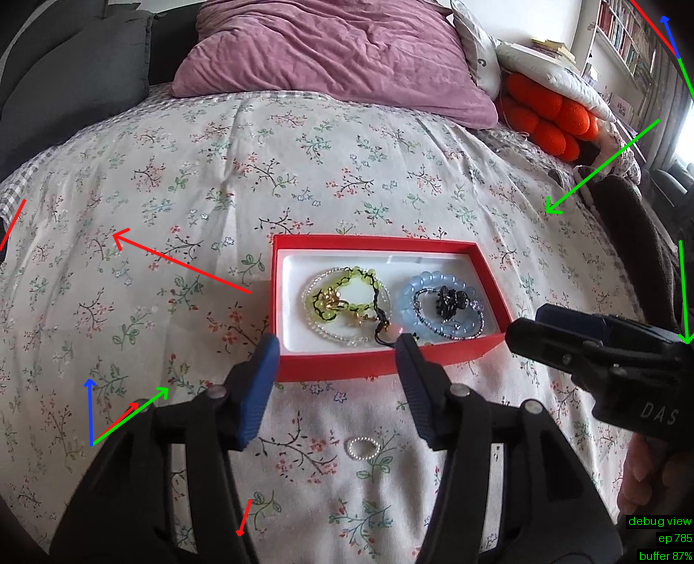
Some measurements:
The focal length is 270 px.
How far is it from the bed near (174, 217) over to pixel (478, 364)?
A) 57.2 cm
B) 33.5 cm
B
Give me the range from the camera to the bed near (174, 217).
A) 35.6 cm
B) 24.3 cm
B
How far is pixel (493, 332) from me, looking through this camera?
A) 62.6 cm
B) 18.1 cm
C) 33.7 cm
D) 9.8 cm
B
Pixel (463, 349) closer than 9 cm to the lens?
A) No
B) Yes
A
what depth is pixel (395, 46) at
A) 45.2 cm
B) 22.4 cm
A
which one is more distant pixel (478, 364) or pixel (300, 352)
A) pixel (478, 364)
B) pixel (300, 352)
A
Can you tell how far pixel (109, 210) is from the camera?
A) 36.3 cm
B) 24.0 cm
B
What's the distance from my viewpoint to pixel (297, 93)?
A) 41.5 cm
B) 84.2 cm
A
